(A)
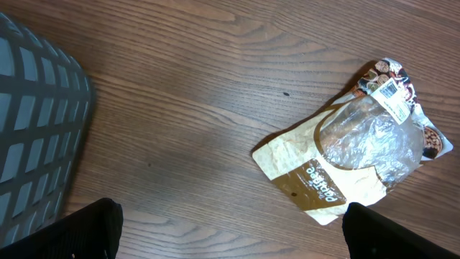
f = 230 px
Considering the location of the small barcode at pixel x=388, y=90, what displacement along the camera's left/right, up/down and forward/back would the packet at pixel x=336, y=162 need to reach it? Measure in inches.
2.8 inches right / 3.5 inches up / 0.3 inches forward
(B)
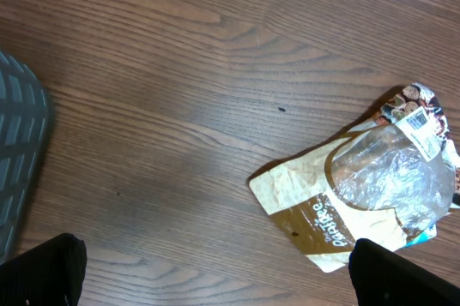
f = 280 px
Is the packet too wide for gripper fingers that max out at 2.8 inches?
Yes
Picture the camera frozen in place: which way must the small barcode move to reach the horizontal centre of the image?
Left
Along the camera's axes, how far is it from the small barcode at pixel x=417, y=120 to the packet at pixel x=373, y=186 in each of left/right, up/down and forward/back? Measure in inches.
1.9 inches left / 2.6 inches down / 0.2 inches back
